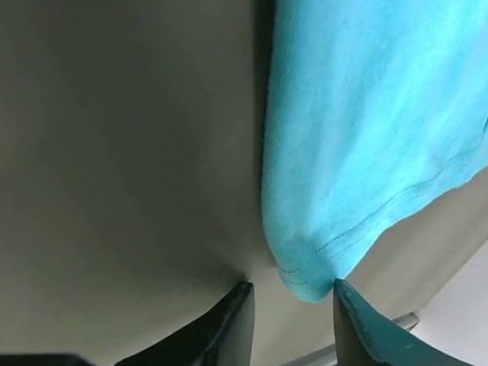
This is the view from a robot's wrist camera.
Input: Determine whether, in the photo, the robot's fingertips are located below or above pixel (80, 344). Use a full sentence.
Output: In the photo, the robot's fingertips are above pixel (80, 344).
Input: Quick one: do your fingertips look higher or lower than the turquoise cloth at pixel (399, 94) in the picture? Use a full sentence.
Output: In the picture, the fingertips appear lower than the turquoise cloth at pixel (399, 94).
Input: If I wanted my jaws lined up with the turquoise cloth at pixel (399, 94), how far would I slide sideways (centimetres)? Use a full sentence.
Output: The side offset from the fingertips to the turquoise cloth at pixel (399, 94) works out to 3.3cm right.
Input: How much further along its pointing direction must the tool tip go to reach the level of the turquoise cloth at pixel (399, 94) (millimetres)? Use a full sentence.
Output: The fingertips would come level with the turquoise cloth at pixel (399, 94) after a forward move of 28mm.
